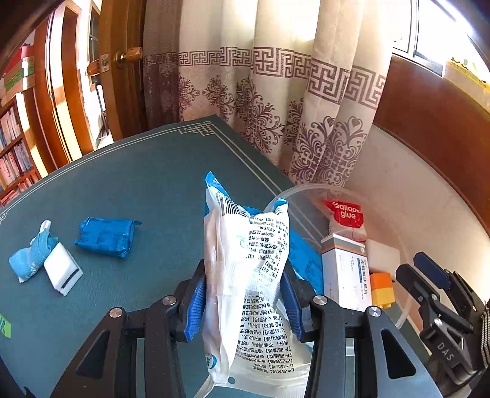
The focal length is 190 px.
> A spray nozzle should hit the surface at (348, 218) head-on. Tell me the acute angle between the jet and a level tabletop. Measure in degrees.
about 86°
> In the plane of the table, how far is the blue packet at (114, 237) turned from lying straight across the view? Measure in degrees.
about 2°
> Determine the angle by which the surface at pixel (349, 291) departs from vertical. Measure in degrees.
about 71°
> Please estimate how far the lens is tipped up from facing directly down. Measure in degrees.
about 44°
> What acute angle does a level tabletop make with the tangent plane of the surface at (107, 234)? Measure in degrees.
about 4°
